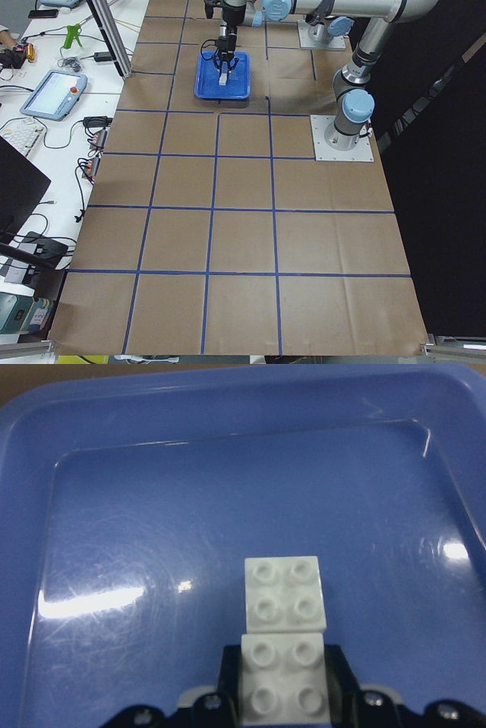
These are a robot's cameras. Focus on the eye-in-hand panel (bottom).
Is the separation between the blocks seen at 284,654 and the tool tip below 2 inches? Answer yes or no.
yes
